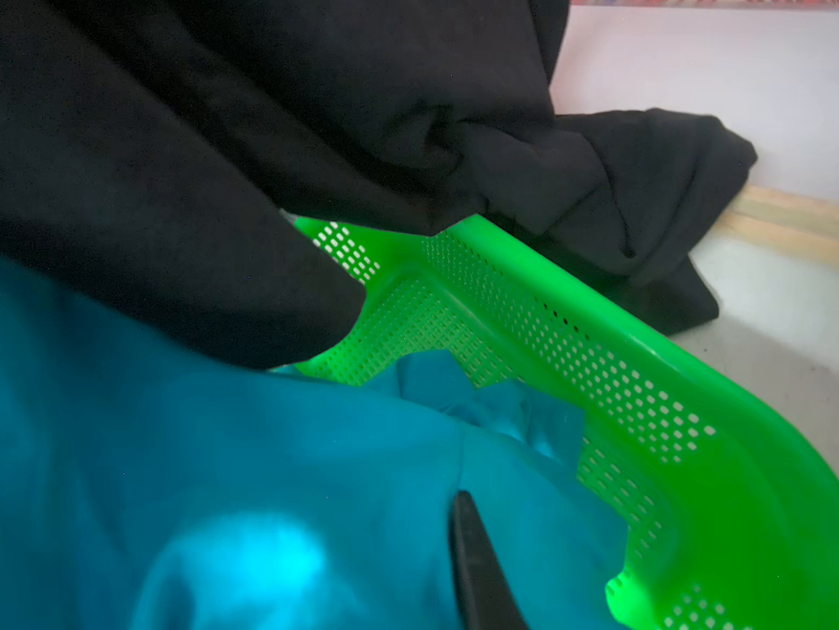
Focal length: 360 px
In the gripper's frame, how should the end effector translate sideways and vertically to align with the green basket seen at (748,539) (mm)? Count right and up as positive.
[147, -81]
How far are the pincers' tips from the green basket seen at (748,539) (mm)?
174
